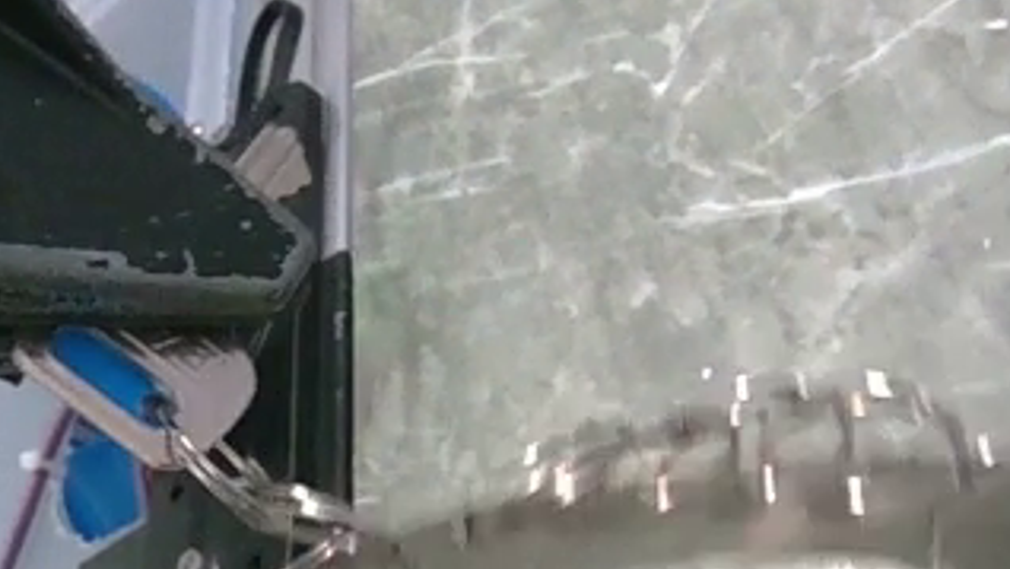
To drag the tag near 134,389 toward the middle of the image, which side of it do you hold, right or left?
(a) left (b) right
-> (b) right
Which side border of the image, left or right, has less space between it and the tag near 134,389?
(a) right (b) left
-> (b) left
